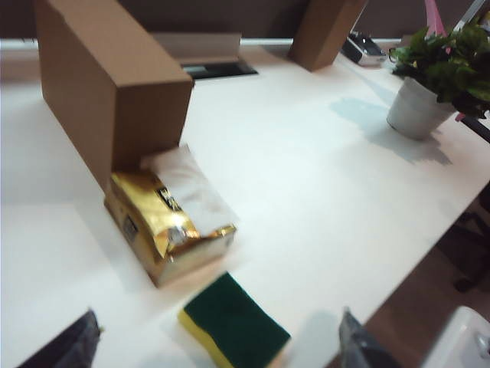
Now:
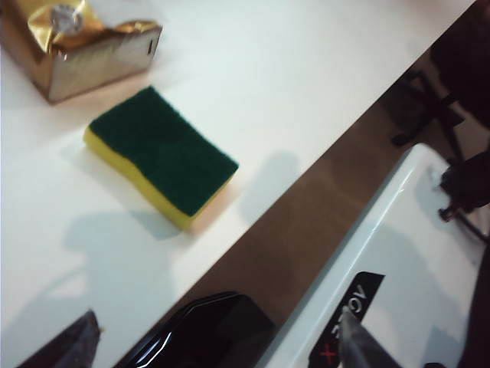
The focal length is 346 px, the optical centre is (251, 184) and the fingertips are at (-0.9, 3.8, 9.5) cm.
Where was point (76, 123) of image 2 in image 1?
[172, 302]
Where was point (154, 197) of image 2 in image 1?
[223, 364]
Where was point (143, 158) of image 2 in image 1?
[218, 332]
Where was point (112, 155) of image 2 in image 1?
[196, 329]
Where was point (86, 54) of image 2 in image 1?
[186, 254]
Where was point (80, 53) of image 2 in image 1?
[183, 254]
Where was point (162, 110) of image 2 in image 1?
[234, 290]
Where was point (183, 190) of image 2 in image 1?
[246, 359]
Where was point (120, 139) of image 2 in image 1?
[202, 316]
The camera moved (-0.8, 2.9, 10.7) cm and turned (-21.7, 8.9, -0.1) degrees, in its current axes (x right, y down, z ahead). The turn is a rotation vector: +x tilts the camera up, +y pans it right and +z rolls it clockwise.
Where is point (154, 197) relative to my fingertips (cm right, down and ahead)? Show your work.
Same point in image 1: (223, 364)
Lens distortion: small, but the point shifts too little to triangulate reliably
Estimated depth ≈ 26.7 cm
Right of the camera = (x - centre x) × depth / focal length = (154 - 251) × 26.7 / 346 = -7.5 cm
Down from the camera = (y - centre y) × depth / focal length = (197 - 184) × 26.7 / 346 = 1.0 cm
From the fingertips = (right, down, depth) - fingertips = (-7.5, 1.0, 26.7) - (-0.9, 3.8, 9.5) = (-6.6, -2.8, 17.2) cm
Between the fingers? no
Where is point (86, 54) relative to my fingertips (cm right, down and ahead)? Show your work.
Same point in image 1: (186, 254)
Lens distortion: small
Without the rotation = (186, 254) rotated by (21.7, -8.9, 0.1) degrees = (128, 121)
Parallax in y = 121 - 54 = 67 px
Pixels from centre = 121 - 184 = -63 px
Depth = (focal length × move down - pixels from centre × move ahead) / parallax = (346 × 2.9 - (-63) × 10.7) / 67 = (1003.4 - (-674.1)) / 67 = 1677.5 / 67 = 25.0 cm
Right of the camera = (x - centre x) × depth / focal length = (86 - 251) × 25.0 / 346 = -11.9 cm
Down from the camera = (y - centre y) × depth / focal length = (54 - 184) × 25.0 / 346 = -9.4 cm
From the fingertips = (right, down, depth) - fingertips = (-11.9, -9.4, 25.0) - (-0.9, 3.8, 9.5) = (-11.0, -13.2, 15.5) cm
Between the fingers? no
